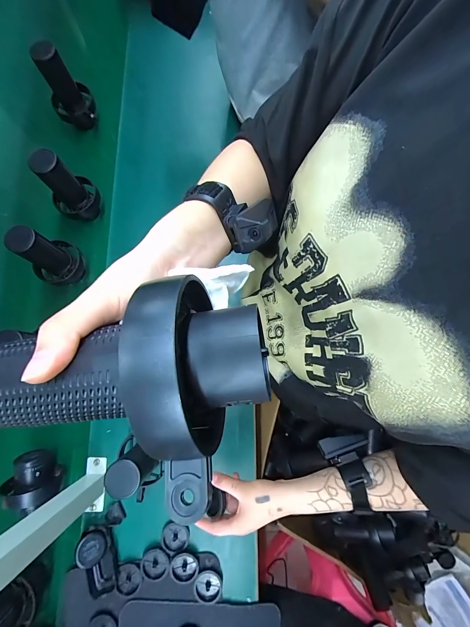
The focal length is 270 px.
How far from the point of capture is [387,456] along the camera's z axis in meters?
0.372

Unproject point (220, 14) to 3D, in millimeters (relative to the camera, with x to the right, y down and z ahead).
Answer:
(-28, -567, 519)

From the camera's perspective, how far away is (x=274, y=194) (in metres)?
0.308

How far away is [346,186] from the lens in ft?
0.659

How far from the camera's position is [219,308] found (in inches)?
8.19

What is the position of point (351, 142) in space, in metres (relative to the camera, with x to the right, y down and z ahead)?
(0.081, -0.118, 0.190)

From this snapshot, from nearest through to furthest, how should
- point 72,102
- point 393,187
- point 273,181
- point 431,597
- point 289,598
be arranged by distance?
point 393,187 → point 273,181 → point 72,102 → point 289,598 → point 431,597

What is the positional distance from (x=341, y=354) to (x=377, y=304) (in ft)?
0.208

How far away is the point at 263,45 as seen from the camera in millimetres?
494

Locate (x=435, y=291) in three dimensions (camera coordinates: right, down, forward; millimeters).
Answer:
(122, -13, 166)

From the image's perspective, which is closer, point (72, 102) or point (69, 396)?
point (69, 396)

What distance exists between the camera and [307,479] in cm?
39.3

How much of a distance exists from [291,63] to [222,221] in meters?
0.485

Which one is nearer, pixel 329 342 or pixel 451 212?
pixel 451 212

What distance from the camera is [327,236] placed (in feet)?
0.729

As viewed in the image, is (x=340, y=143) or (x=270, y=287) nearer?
(x=340, y=143)

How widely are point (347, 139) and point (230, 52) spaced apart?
55.6 cm

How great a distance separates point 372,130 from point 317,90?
0.239ft

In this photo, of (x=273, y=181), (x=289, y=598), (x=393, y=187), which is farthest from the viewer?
(x=289, y=598)

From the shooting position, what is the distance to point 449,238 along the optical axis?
0.503ft

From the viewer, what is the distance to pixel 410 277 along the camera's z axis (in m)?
0.177

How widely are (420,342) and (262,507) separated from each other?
12.52 inches

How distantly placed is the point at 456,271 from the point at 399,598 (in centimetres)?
123.3
